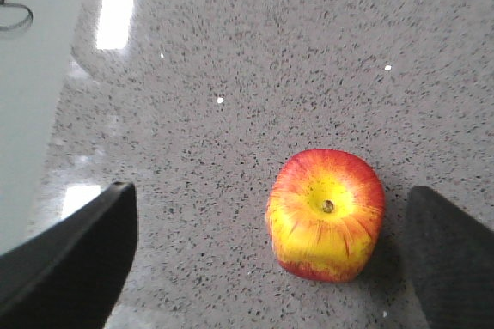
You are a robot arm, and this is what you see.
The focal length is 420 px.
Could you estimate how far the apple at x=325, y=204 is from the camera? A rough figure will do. 23 cm
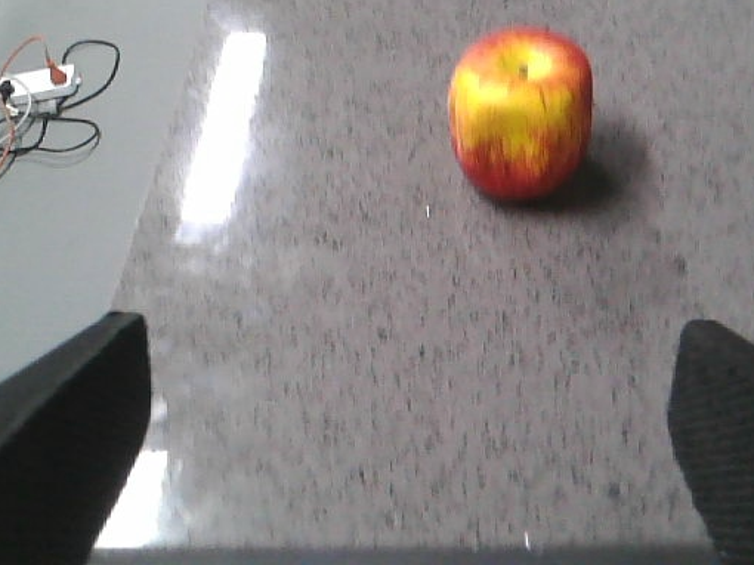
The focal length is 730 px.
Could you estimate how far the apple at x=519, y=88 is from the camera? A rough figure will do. 31 cm
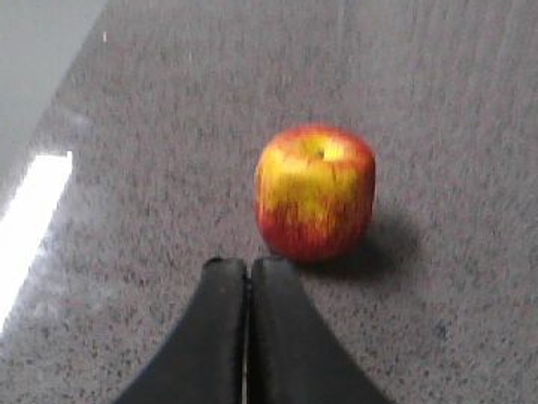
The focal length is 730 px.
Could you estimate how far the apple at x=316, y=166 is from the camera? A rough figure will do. 38 cm
